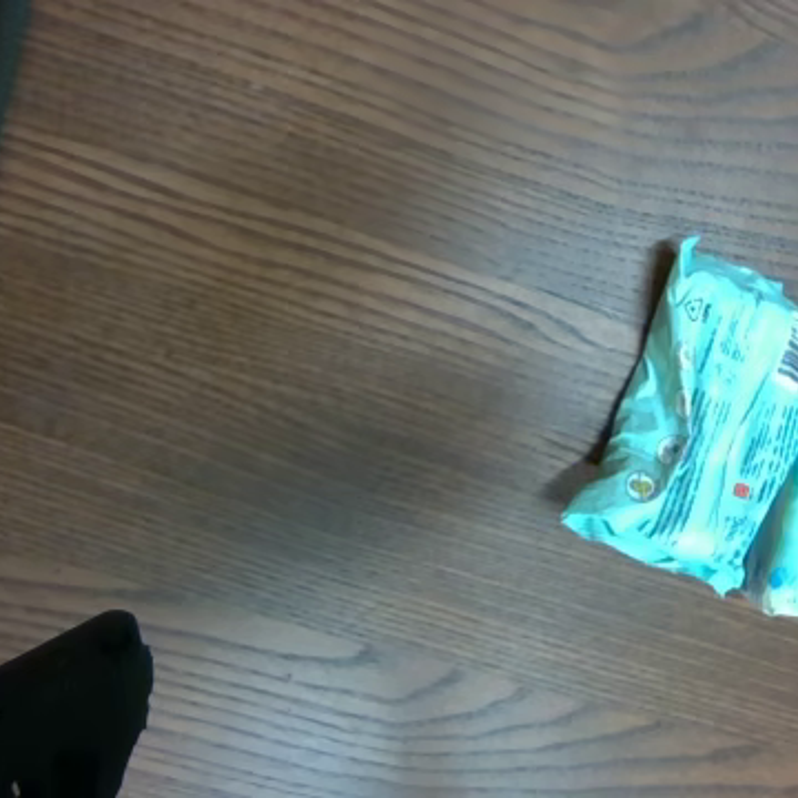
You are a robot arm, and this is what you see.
For the fingers to line up with the teal packet at column 739, row 362, the hand should shift 8.9 cm to the right.
The axial distance from the jaws to the teal packet at column 739, row 362 is 18.1 cm.
